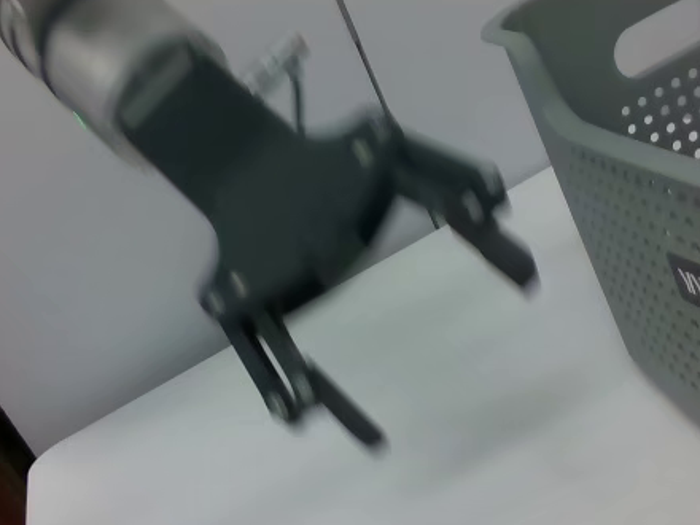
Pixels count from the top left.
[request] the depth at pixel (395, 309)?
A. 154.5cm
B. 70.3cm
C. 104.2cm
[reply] B
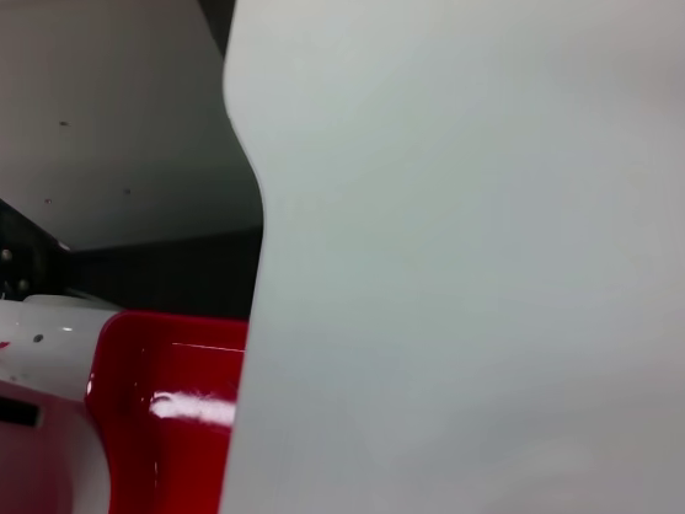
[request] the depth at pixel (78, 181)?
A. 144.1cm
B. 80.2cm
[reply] B
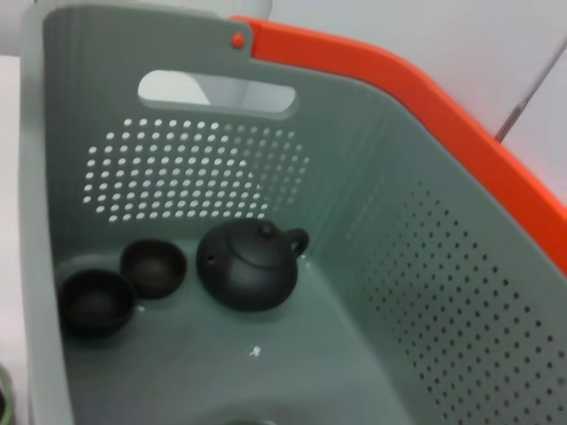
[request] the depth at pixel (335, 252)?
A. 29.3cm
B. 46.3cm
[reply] B
